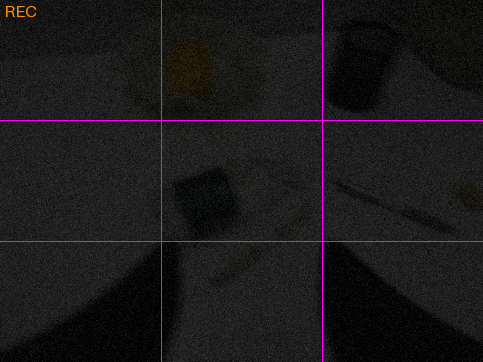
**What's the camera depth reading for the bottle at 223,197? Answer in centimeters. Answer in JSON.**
{"result_cm": 37.7}

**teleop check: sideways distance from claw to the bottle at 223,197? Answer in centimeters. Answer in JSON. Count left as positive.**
{"left_cm": 2.3}

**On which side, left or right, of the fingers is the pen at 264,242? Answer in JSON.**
{"result": "right"}

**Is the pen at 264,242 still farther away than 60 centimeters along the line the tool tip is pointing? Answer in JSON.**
{"result": false}

